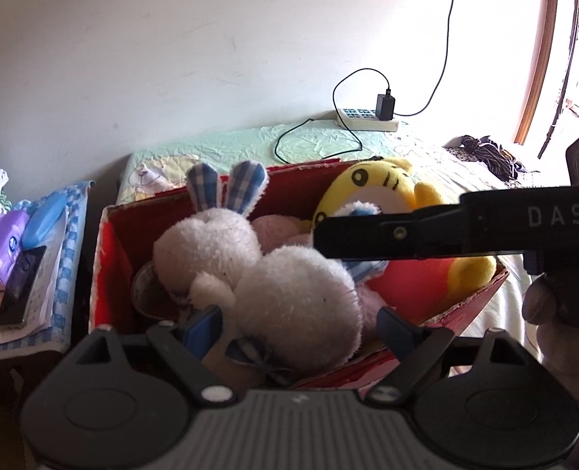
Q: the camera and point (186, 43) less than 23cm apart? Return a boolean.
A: False
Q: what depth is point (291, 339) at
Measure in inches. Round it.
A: 5in
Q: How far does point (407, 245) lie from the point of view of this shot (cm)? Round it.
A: 13cm
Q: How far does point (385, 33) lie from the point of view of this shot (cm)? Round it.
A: 63cm
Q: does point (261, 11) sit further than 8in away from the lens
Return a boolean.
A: True
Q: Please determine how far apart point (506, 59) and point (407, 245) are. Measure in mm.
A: 1316mm
